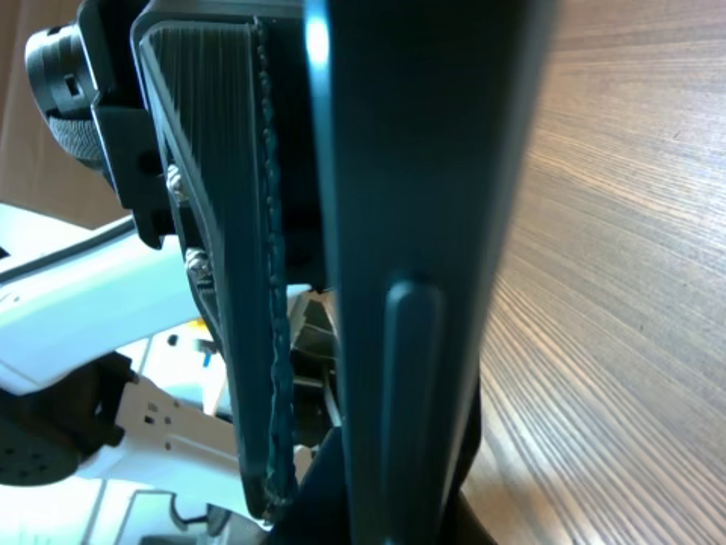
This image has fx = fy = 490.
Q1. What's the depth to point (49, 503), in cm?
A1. 277.5

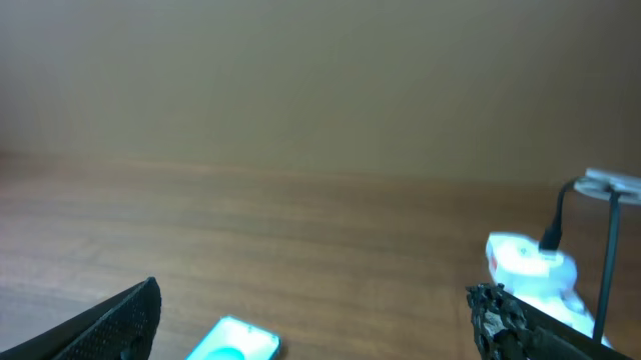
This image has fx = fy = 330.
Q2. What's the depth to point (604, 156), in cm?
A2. 53.9

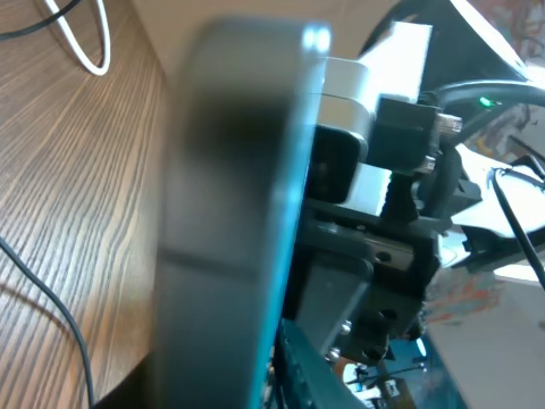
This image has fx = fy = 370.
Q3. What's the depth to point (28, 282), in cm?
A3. 22.7

